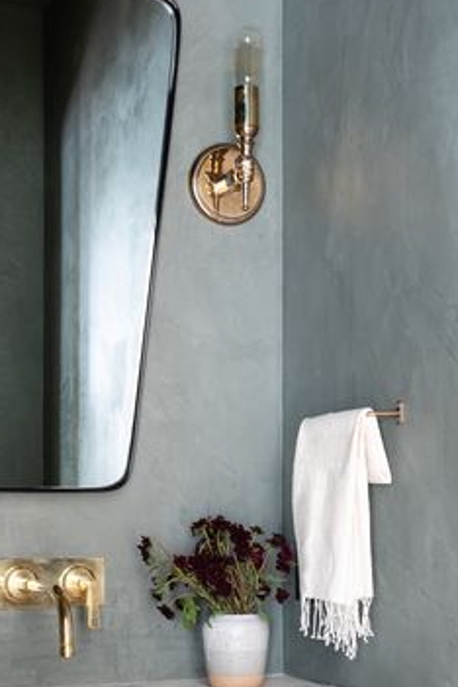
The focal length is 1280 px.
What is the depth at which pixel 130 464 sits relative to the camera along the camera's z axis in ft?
7.17

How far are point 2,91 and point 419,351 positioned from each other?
0.83 meters

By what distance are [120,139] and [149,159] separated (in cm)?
6

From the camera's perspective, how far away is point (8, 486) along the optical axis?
6.83 feet

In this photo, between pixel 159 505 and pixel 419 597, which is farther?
pixel 159 505

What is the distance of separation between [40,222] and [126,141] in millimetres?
213

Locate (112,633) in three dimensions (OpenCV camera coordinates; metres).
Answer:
(-0.20, 0.49, 2.14)

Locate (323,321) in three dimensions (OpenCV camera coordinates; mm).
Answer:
(159, -34, 2172)

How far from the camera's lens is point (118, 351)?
219cm

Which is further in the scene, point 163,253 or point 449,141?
point 163,253

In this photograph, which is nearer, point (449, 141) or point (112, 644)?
point (449, 141)

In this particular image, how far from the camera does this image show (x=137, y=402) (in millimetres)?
2212

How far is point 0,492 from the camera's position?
209 centimetres

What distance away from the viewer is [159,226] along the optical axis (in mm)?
2275

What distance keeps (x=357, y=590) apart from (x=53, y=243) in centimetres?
77

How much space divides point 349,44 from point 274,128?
0.91ft

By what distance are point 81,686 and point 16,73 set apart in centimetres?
102

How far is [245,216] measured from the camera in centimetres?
233

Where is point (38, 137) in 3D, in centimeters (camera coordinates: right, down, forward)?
(-32, -34, 218)

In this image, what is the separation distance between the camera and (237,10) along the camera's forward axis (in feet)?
7.82

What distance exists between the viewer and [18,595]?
2.07 m
